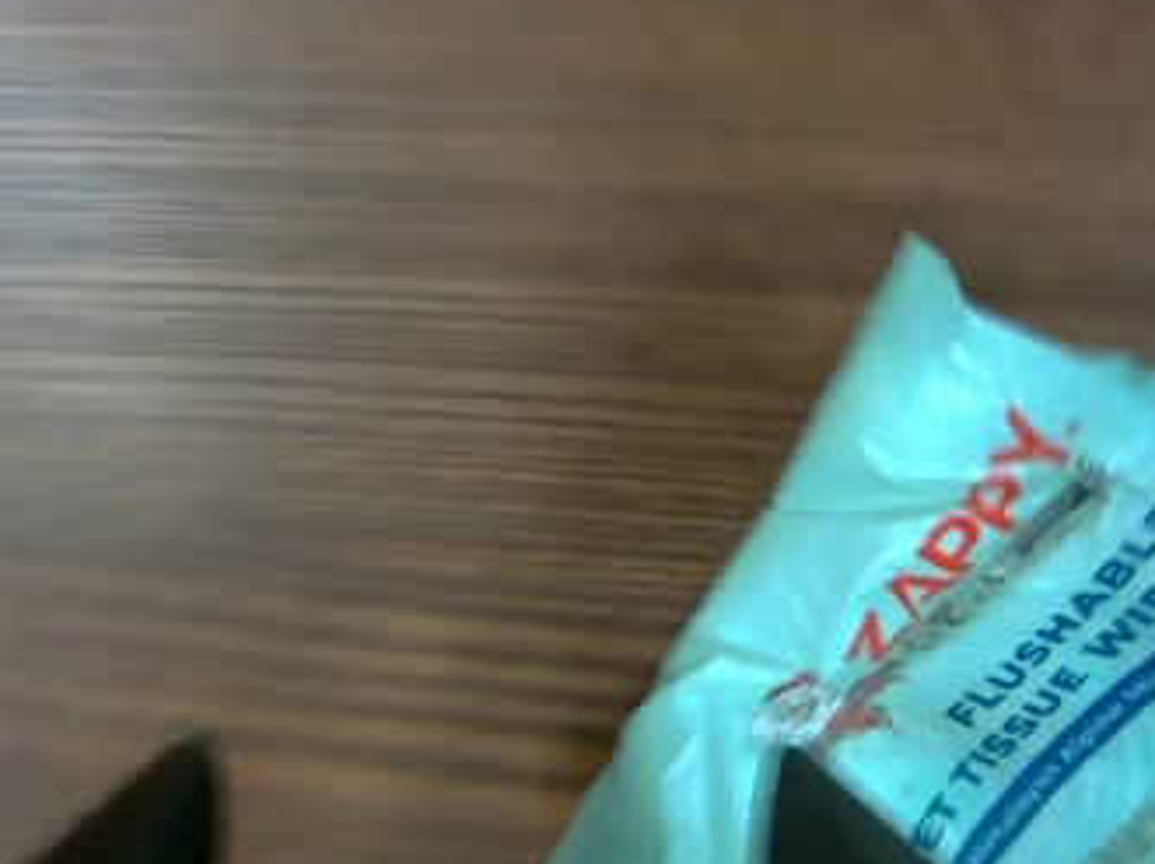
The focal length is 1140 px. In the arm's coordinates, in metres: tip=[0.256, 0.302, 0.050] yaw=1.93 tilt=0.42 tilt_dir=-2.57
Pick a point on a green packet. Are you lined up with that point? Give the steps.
Green packet: pixel (1086, 610)
Where the gripper would land: (535, 622)
Error right in the image: about 0.071 m
Error up in the image: about 0.005 m
Image right, in the arm's axes = (cos(yaw), sin(yaw)) = (cos(1.93), sin(1.93)) = (-0.352, 0.936)
Image up, in the arm's axes = (-sin(yaw), cos(yaw)) = (-0.936, -0.352)
Move = error right * image right + error up * image up = 0.071 * (-0.352, 0.936) + 0.005 * (-0.936, -0.352) = (-0.030, 0.065) m
Goal = tip + move = (0.256, 0.302) + (-0.030, 0.065) = (0.226, 0.367) m
Distance to move = sqrt((-0.030)^2 + 0.065^2) = 0.072 m
Lined up (within 0.02 m)? 0.072 >= 0.02, so no
